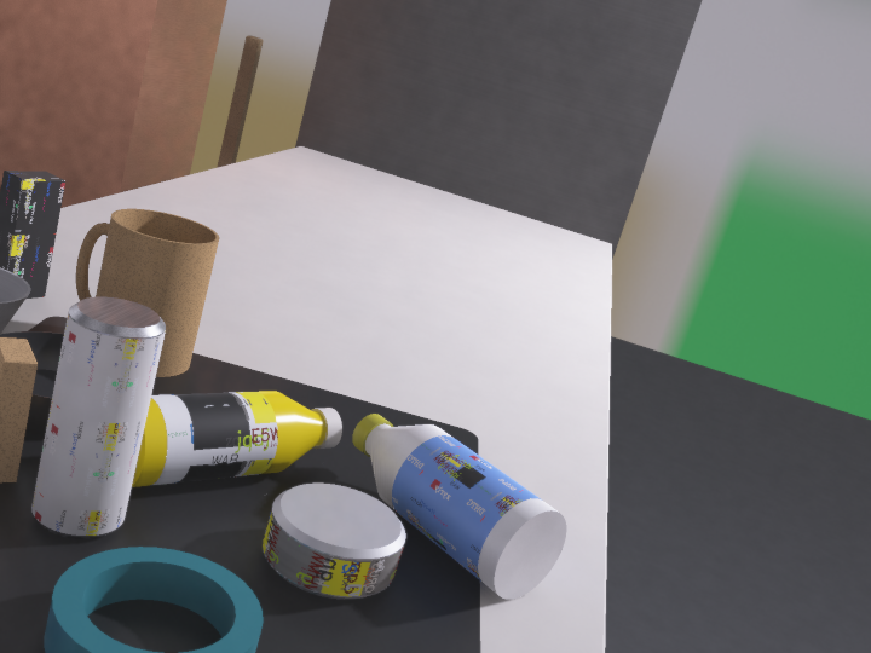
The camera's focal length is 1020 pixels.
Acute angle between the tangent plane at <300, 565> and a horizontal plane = 90°
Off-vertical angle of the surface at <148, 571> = 0°
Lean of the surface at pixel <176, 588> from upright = 0°
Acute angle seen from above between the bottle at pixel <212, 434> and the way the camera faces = 45°
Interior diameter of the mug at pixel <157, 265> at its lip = 0.081 metres
